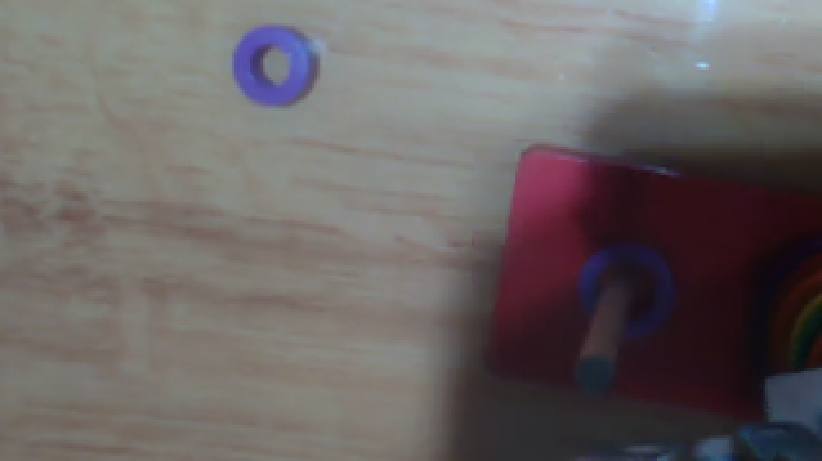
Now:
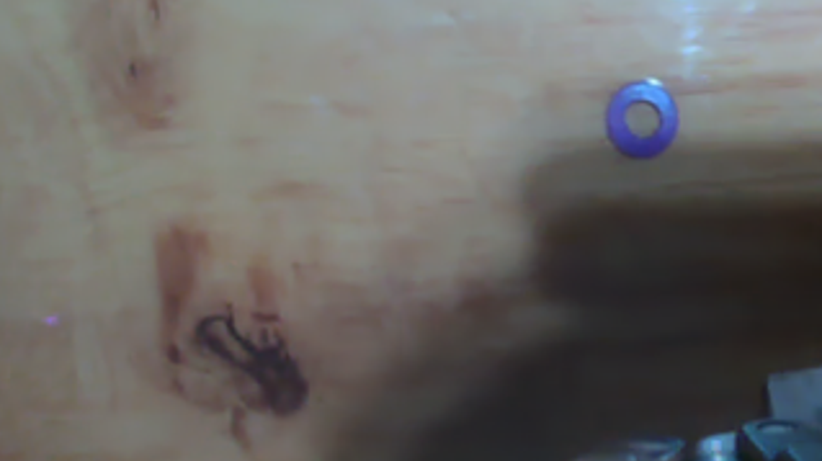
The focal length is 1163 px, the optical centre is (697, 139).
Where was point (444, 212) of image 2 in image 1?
[58, 115]
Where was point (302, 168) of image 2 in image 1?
out of view
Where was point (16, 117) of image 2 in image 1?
out of view
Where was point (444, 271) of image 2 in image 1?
[47, 176]
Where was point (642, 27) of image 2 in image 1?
out of view
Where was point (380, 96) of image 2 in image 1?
out of view
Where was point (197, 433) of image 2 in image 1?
out of view
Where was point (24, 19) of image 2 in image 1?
out of view
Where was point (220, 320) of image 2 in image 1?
out of view
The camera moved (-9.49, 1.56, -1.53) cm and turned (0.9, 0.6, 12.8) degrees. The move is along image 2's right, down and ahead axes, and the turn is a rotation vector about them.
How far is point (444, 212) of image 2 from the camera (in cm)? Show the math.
Same point in image 1: (58, 115)
Lens distortion: small
Without the rotation = (58, 115) rotated by (-0.9, -0.6, -12.8) degrees = (54, 277)
Parallax in x = 54 - 444 = -390 px
Pixels from centre = 54 - 697 = -643 px
Depth = (focal length * move right - pixels from centre * move ahead) / parallax = (1163 * (-9.49) - (-643) * (-1.53)) / (-390) = (-11036.87 - 983.79) / (-390) = -12020.66 / (-390) = 30.8 cm
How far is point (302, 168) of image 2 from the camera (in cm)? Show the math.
Same point in image 1: out of view, so can't triangulate
Depth by eye: about 30.9 cm
